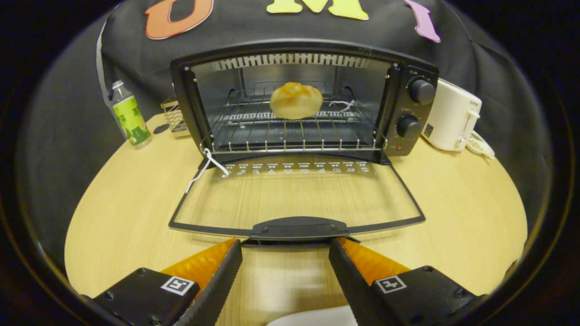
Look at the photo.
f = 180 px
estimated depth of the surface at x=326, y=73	0.36 meters.
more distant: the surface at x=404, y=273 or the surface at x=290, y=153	The surface at x=290, y=153.
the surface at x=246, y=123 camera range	0.30 meters.
